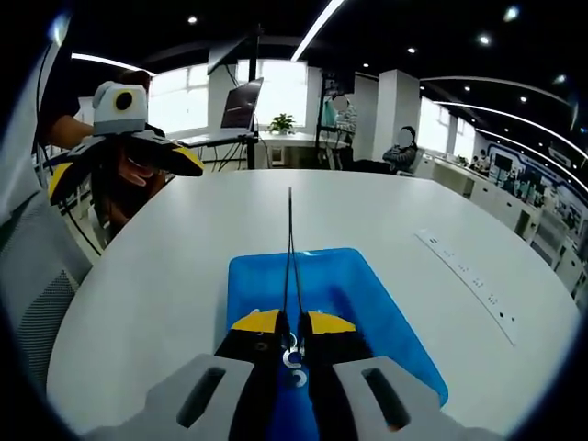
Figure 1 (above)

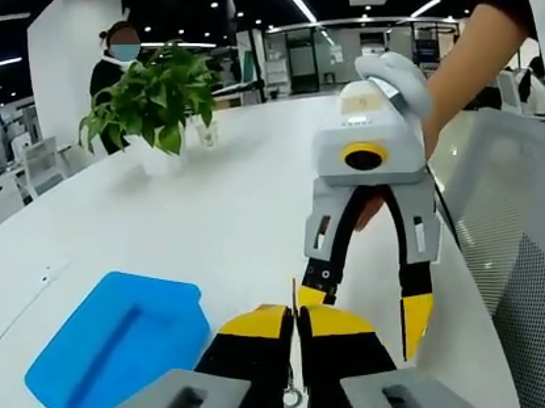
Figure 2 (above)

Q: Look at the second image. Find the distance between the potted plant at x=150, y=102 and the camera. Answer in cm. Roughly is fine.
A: The depth is 57 cm.
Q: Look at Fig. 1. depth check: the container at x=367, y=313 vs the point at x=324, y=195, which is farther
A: The point at x=324, y=195 is further away.
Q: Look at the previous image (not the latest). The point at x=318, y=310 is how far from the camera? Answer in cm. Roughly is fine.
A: It's roughly 18 cm from the lens.
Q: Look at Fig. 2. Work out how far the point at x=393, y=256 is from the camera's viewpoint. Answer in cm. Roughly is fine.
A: Somewhere near 29 cm.
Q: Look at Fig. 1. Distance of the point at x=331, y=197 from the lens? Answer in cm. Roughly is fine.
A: 45 cm from the camera.
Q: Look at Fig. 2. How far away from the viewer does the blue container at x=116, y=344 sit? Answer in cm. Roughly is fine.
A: I'd say 22 cm.
